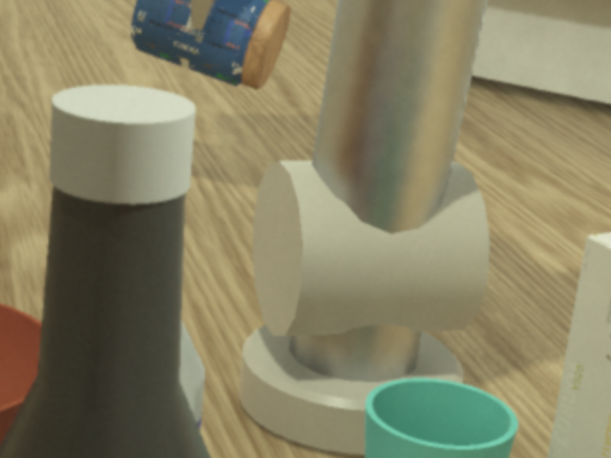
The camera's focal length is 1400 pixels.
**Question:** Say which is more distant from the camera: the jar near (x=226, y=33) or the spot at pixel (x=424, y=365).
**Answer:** the jar near (x=226, y=33)

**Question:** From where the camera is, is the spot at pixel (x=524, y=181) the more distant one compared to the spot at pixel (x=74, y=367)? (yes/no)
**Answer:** yes

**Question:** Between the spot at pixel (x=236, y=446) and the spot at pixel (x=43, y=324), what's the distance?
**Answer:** 48.9 centimetres

